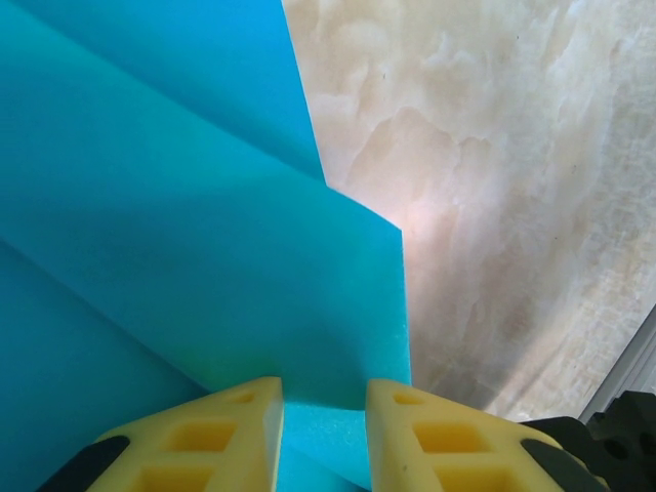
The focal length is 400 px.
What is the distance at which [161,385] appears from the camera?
79mm

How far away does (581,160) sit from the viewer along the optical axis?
194mm

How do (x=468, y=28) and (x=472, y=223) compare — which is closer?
(x=468, y=28)

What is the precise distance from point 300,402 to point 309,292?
0.027 meters

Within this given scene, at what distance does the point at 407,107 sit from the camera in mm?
107

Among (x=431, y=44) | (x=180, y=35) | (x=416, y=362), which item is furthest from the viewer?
(x=416, y=362)

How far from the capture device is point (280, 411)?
8.9 centimetres

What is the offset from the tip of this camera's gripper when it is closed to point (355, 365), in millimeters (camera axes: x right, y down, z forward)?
(8, -6, 6)

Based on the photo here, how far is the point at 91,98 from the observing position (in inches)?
2.41

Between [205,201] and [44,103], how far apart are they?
28 millimetres

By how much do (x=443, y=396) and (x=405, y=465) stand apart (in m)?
0.110

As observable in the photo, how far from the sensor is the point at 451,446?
0.071 metres

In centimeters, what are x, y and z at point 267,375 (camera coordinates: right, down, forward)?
(-1.2, 2.8, 9.0)

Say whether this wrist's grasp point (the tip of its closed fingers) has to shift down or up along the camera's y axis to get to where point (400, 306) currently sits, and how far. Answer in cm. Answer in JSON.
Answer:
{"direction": "up", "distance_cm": 1.9}

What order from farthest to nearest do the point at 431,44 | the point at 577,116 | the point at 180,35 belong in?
1. the point at 577,116
2. the point at 431,44
3. the point at 180,35

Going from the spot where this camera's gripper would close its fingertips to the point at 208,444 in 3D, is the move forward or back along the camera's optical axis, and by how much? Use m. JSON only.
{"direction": "back", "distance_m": 0.022}

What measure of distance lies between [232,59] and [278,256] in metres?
0.039

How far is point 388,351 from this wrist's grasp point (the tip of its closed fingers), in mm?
22

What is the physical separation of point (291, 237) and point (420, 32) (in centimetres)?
6.5

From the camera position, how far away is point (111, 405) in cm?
7.4

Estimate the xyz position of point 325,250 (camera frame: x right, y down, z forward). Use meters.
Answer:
(0.001, 0.000, 0.091)

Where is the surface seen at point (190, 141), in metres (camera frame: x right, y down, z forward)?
(-0.023, -0.019, 0.070)

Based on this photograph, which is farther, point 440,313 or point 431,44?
point 440,313

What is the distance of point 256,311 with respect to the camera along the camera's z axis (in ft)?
0.279

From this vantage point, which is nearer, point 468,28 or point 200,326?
point 200,326

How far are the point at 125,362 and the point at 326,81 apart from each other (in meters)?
0.070

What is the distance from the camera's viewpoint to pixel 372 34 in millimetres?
94
